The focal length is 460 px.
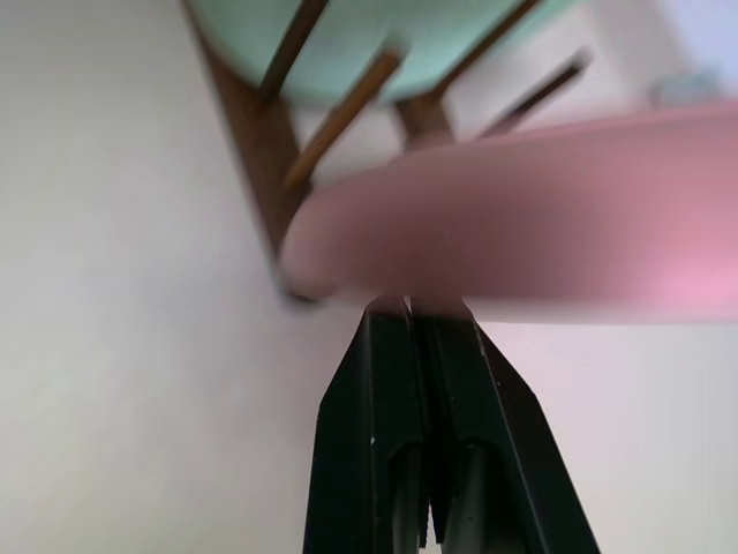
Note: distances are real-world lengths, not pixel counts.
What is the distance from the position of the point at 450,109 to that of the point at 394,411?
0.785 ft

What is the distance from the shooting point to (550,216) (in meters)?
0.06

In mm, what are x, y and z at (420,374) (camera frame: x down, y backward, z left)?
(15, -71, -9)

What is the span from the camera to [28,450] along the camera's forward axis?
0.14m

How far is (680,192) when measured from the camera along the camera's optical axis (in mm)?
60

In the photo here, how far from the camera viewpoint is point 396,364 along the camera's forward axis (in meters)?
0.07

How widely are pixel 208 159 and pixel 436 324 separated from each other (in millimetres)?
156

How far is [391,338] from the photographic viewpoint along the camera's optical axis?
71mm

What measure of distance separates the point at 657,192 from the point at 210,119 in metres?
0.18

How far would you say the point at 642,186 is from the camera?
0.06 m

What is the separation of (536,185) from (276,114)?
0.526 feet

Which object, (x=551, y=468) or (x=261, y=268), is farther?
(x=261, y=268)

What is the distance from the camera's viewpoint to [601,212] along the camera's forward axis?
6.2 cm

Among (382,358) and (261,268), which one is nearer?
(382,358)

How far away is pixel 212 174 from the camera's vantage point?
0.636ft

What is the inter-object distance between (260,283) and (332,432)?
0.14 m

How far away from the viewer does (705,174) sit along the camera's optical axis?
0.197 feet

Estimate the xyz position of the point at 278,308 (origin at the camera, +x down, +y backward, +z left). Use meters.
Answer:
(0.013, -0.190, 0.035)

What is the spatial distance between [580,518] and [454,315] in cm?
3.2

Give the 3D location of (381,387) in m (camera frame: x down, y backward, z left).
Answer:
(0.016, -0.065, -0.003)
